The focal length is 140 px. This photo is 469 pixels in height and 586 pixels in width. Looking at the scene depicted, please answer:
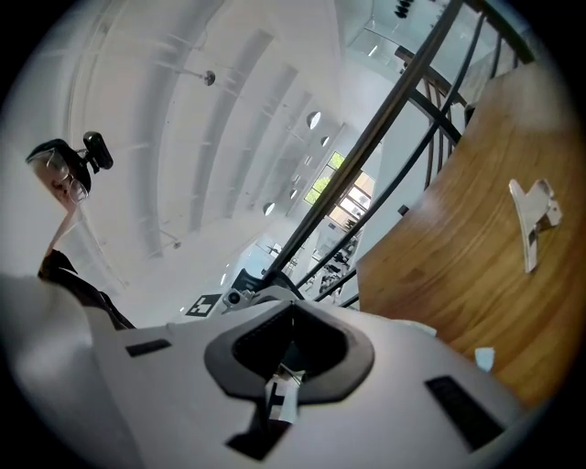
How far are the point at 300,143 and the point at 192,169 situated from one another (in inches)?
180.32

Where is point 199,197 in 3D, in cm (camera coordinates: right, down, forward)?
(-260.0, -92.8, 334.8)

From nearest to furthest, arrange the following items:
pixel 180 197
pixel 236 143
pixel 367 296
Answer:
pixel 367 296 < pixel 180 197 < pixel 236 143

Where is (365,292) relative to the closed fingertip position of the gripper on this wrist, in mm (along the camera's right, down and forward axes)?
(239, 145, 285)

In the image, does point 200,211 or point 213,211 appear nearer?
point 200,211

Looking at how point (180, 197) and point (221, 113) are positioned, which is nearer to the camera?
point (221, 113)

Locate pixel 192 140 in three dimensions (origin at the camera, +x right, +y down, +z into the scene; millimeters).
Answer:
(-2005, -1805, 2109)

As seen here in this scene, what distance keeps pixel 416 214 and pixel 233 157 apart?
431.9 cm

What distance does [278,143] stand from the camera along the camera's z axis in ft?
14.837

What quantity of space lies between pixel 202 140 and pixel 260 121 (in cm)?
187.0

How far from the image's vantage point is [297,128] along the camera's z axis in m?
4.607

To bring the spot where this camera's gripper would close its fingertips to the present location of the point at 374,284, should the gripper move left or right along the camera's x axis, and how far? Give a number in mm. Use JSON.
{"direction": "right", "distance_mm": 260}

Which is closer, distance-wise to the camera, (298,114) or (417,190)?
(417,190)

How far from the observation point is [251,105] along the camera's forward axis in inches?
104.23

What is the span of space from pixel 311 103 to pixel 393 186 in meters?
5.785

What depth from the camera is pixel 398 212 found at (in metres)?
1.754

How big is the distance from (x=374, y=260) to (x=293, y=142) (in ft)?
19.526

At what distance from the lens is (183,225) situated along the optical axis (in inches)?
132.44

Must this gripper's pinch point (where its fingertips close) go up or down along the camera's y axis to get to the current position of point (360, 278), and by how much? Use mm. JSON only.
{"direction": "down", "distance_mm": 123}

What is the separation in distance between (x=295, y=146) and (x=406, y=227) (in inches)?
240.48

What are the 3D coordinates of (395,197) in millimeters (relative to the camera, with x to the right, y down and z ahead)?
(1481, -487, 1719)

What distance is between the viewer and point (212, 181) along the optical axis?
3461mm

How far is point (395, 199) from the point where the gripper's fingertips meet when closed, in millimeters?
2261

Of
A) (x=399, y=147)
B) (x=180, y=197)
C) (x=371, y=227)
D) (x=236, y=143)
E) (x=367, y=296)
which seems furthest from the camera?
(x=236, y=143)

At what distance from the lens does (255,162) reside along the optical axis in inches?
173.39

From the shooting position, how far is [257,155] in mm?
4227

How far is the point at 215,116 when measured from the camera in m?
2.159
